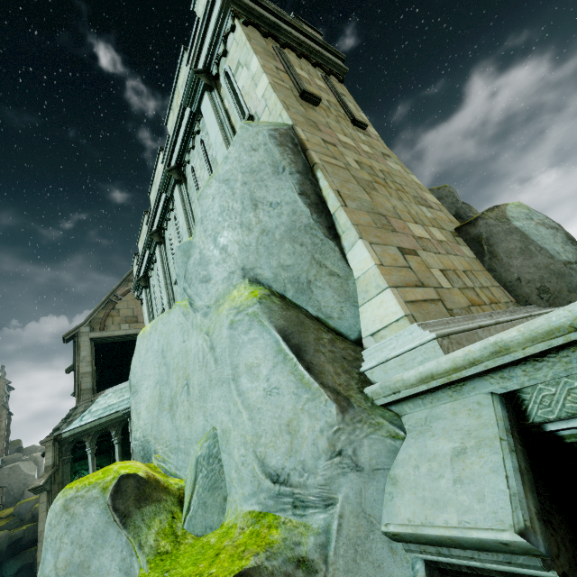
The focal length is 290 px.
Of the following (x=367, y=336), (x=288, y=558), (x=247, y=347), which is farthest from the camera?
(x=367, y=336)

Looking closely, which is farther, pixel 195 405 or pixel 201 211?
pixel 201 211

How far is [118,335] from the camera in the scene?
59.2ft

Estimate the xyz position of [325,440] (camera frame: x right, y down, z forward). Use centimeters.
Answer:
(29, 121, 230)

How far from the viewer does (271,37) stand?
23.6 feet

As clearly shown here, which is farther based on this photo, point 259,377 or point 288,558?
point 259,377

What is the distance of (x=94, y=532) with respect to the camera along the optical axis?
2.59m

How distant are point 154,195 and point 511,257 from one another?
1247 centimetres

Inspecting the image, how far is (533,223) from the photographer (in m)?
5.54

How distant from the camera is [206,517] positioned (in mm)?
2623

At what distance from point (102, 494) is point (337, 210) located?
3.93 metres

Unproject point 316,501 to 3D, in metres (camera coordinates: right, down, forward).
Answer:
(0.21, 1.61, 2.18)

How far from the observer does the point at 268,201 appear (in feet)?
13.0

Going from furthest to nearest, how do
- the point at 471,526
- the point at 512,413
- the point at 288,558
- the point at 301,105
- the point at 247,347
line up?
the point at 301,105 → the point at 247,347 → the point at 288,558 → the point at 512,413 → the point at 471,526

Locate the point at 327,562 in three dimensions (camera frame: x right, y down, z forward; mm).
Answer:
(269, 1877, 1979)

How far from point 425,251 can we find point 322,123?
334 centimetres

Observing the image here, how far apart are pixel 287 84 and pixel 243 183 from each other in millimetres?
3285

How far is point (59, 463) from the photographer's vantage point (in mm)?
13375

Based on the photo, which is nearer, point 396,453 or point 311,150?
point 396,453

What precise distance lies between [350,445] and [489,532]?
3.20 feet

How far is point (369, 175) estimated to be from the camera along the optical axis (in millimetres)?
5133

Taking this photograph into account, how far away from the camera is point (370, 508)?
2074 mm

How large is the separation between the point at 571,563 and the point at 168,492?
3072 millimetres
